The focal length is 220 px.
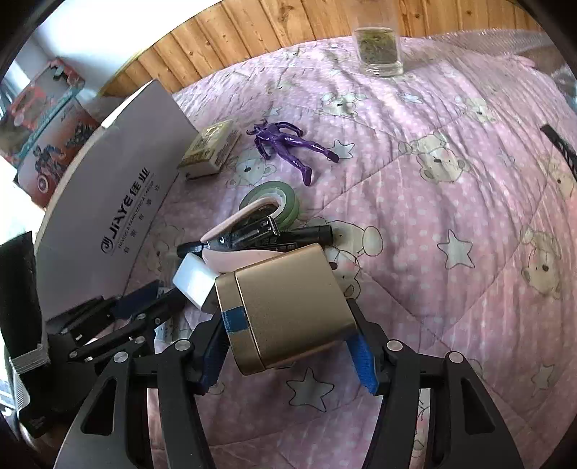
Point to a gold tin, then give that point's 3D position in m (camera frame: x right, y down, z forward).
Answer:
(292, 307), at (0.002, 0.025, 0.087)

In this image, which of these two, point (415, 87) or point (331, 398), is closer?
point (331, 398)

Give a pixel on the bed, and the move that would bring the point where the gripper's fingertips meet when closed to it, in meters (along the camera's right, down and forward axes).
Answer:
(451, 173), offset (0.127, -0.092, 0.004)

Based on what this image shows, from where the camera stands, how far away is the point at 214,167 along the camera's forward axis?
212mm

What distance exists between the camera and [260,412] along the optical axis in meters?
0.111

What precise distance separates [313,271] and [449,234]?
99 mm

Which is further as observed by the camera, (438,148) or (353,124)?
(353,124)

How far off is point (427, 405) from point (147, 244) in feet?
0.951

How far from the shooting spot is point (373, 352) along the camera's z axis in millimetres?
71

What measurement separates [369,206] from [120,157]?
0.245 m

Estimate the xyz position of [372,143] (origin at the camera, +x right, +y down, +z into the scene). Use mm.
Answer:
(74, -88, 170)

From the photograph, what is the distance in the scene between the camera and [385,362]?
0.223ft

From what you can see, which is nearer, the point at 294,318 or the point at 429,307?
the point at 294,318

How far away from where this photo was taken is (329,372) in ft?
0.364

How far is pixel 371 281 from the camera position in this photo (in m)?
0.126

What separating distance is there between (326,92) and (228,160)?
15.3cm

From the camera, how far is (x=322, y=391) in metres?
0.107

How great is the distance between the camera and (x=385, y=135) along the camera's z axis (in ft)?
0.559

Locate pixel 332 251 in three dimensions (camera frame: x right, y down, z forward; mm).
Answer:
(29, 5, 142)
